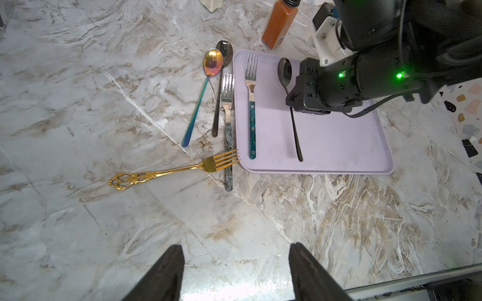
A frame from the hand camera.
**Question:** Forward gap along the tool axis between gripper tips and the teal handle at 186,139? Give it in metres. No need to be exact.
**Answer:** 0.22m

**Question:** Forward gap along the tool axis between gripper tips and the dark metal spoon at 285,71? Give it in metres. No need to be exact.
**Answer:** 0.33m

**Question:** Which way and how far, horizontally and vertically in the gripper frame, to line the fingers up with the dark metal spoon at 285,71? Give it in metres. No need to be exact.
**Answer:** Right by 0.10m / up by 0.08m

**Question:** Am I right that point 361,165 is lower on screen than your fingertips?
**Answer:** No

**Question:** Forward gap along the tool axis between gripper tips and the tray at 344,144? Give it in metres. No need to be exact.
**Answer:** 0.29m

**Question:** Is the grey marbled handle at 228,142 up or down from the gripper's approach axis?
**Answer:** Down

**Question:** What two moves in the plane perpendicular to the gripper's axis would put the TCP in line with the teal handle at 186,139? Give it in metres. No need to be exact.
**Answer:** Left by 0.09m / down by 0.02m

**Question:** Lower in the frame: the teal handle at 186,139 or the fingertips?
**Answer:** The fingertips

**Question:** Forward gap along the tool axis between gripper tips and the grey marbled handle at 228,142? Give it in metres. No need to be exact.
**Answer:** 0.22m

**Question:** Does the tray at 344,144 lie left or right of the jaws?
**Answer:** Right

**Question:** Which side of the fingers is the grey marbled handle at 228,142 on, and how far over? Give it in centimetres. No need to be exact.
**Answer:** Left by 2cm

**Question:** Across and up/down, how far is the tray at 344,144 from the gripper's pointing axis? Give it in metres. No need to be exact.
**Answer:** Right by 0.24m / down by 0.06m

